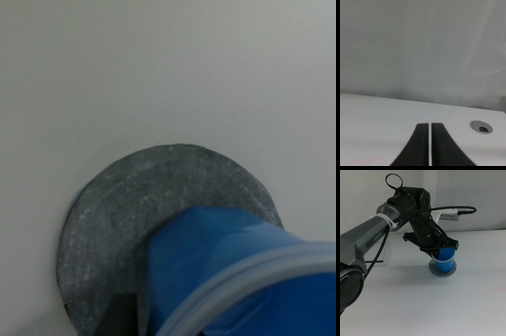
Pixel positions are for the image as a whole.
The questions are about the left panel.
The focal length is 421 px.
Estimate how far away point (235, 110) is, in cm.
15.2
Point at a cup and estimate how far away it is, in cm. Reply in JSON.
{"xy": [249, 271], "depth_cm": 15.4}
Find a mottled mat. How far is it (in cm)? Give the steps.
Pixel: (138, 215)
Opposite edges: (63, 302), (236, 163)
Span in pixels = √((236 - 63)² + (302 - 163)²) = 222 px
Real span ≈ 8.1 cm
Depth = focal length · real span / span in pixels = 421 · 8.1 / 222 = 15.4 cm
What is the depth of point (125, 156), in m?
0.15
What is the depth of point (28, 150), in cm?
14.5
